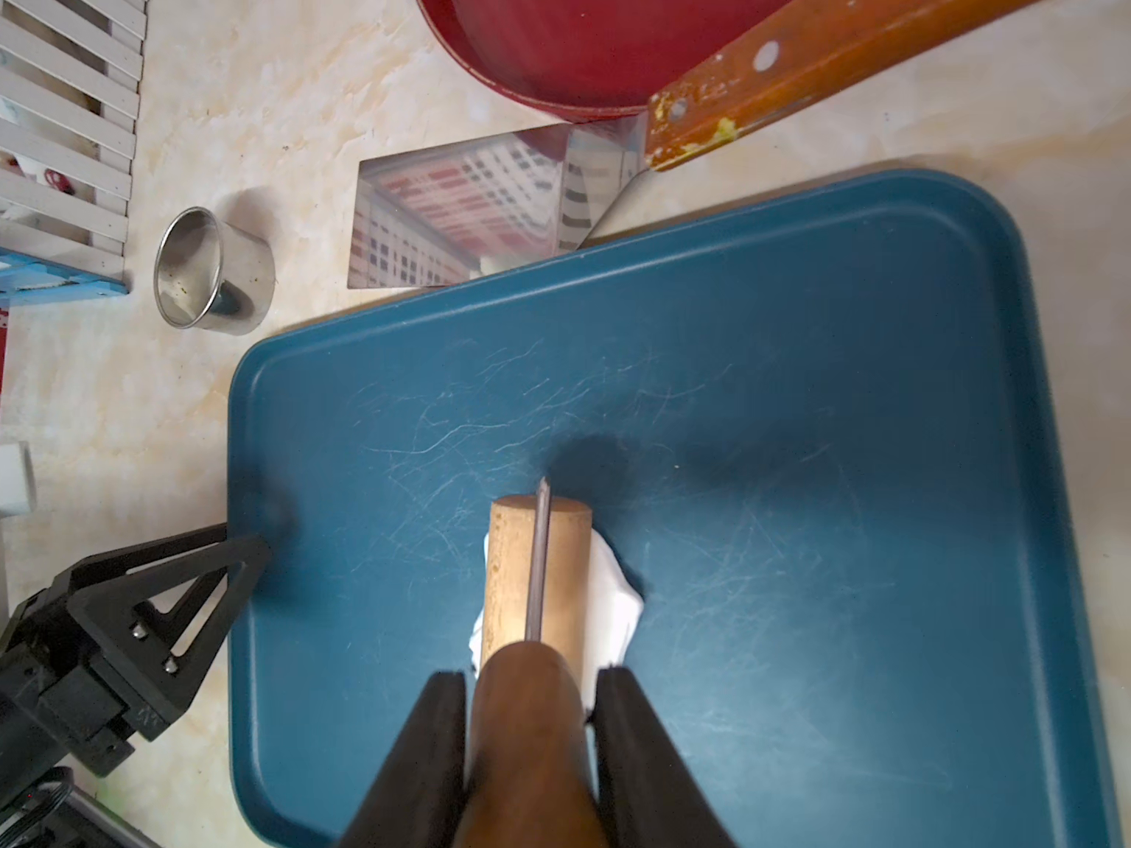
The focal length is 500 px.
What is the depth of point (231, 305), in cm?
30.6
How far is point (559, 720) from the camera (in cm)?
8.1
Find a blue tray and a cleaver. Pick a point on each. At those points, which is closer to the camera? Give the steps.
Blue tray: at (810, 451), depth: about 17.8 cm
Cleaver: at (457, 221), depth: about 25.4 cm
Depths: 17.8 < 25.4
Closer: blue tray
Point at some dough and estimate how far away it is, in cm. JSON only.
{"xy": [610, 605], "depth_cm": 19.4}
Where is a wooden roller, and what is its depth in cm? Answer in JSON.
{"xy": [506, 574], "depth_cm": 16.3}
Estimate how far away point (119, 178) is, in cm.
39.7
